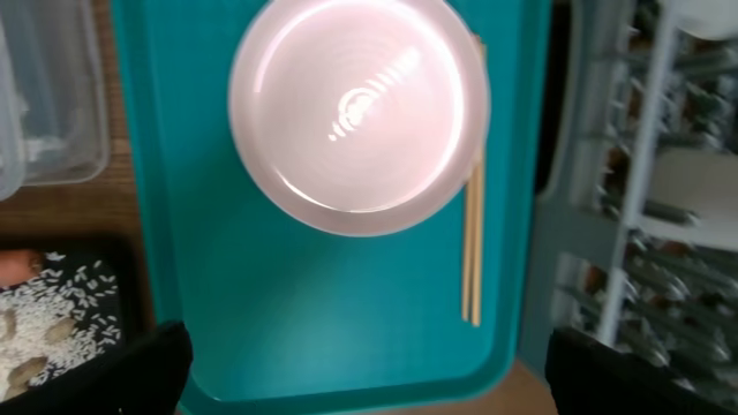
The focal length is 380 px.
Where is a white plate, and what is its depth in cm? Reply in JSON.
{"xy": [360, 104], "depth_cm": 28.3}
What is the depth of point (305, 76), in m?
0.272
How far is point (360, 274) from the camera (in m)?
0.318
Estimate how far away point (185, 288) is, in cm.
29.7
